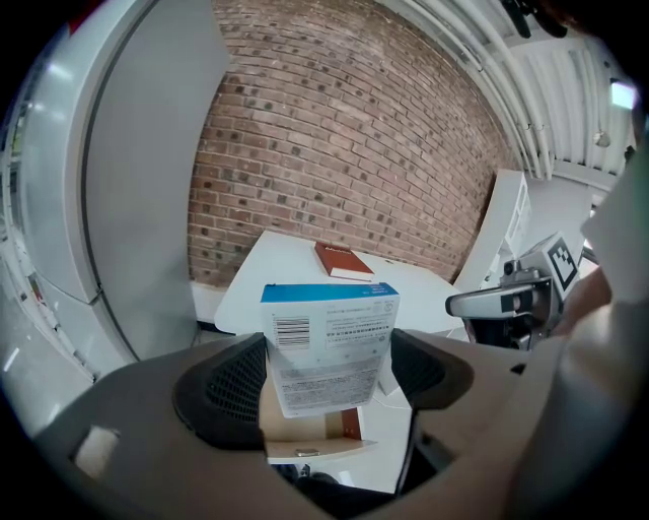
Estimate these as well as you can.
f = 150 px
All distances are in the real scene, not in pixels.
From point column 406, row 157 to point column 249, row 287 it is 41 inches.
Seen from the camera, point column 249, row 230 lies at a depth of 29 inches.
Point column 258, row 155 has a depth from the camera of 24 inches.
